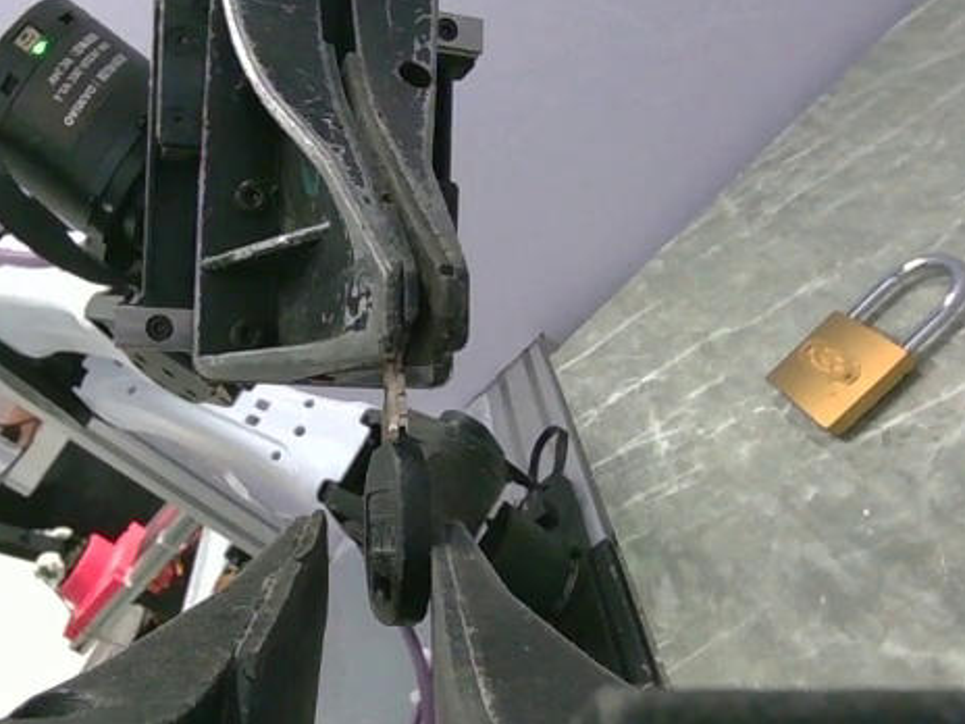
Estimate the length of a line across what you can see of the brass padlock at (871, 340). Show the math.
True span ≈ 10.2 cm
Opposite edges: (801, 408), (958, 259)
Apparent span = √((958 − 801)² + (408 − 259)²) = 216 px
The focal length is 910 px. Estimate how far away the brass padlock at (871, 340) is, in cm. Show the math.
Distance = focal length × true span / apparent span = 910 × 10.2 / 216 = 43.0 cm
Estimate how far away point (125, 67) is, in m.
0.266
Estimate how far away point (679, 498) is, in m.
0.502
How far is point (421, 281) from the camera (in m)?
0.134
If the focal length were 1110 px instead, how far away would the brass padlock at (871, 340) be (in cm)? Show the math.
Distance = focal length × true span / apparent span = 1110 × 10.2 / 216 = 52.4 cm
